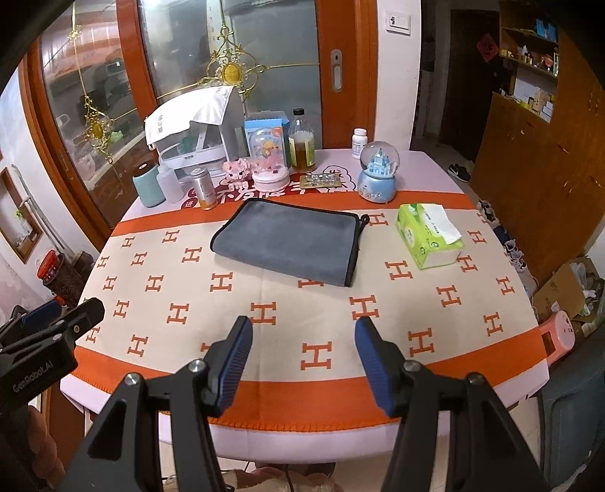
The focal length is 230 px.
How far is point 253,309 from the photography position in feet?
1.302

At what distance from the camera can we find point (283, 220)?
523 millimetres

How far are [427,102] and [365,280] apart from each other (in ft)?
11.368

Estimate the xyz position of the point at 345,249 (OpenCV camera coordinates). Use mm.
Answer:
(83, -21, 450)

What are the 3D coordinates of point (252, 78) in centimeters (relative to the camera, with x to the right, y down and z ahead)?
(-17.2, -61.7, 59.2)

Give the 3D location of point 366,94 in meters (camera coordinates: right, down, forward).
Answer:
(0.219, -0.572, 0.628)

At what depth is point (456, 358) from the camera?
30.3cm

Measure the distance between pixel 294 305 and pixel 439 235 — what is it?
0.306 metres

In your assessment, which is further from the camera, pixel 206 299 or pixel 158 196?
pixel 158 196

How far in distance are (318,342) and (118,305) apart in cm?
46.4

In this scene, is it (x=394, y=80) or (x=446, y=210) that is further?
(x=394, y=80)

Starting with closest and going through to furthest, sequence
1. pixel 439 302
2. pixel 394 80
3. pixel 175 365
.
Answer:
pixel 175 365, pixel 439 302, pixel 394 80

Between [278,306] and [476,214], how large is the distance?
1.967ft

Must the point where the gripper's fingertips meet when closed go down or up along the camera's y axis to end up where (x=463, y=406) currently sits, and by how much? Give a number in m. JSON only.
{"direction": "down", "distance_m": 0.018}

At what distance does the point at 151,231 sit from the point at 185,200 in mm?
147

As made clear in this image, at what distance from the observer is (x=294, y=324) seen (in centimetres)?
37.4

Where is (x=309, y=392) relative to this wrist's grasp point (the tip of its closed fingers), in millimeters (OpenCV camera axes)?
(8, 158, 172)

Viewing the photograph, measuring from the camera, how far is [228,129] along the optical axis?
0.633m

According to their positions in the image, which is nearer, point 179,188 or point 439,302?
point 439,302

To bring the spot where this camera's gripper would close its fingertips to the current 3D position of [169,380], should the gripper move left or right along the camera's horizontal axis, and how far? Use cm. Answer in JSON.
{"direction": "left", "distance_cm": 5.4}

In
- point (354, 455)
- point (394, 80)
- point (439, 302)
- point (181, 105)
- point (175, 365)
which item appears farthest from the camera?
point (394, 80)

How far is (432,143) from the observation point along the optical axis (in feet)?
8.615

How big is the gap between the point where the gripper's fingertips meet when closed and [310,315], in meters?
0.261

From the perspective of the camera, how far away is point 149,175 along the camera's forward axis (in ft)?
1.872

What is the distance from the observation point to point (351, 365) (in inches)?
12.71

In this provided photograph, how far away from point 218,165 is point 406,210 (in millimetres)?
593

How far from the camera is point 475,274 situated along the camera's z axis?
0.403 metres
